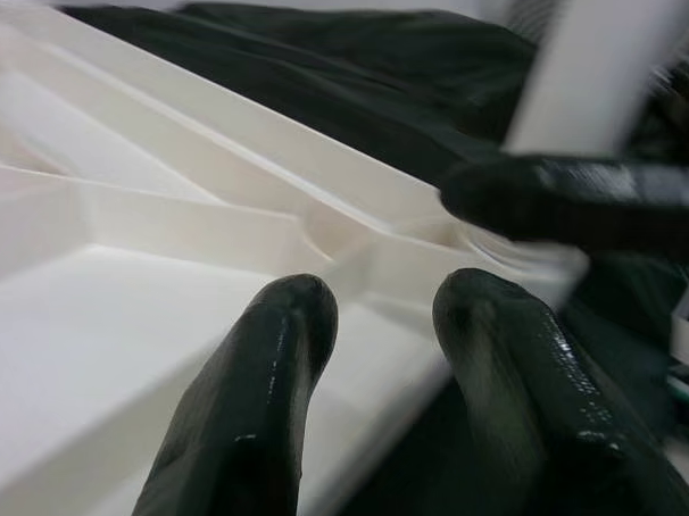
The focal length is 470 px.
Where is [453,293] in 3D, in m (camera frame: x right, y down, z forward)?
(0.022, 0.007, 0.092)

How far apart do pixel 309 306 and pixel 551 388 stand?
0.04 metres

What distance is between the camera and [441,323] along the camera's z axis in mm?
96

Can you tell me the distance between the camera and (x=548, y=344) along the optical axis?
0.07m

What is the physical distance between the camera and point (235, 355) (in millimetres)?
66

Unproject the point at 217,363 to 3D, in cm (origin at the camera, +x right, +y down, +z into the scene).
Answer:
(-1.8, 1.5, 6.7)

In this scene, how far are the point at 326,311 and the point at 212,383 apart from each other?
0.101 feet

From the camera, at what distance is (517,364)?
0.06m

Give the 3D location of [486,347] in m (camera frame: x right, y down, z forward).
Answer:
(0.022, 0.014, 0.071)

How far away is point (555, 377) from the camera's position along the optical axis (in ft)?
0.20

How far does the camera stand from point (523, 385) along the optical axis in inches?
2.41

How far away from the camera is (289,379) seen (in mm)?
64

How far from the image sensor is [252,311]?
77 mm

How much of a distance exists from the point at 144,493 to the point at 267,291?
0.120ft

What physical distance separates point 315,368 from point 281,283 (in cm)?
1.8

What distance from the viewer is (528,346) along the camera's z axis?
6.5 centimetres
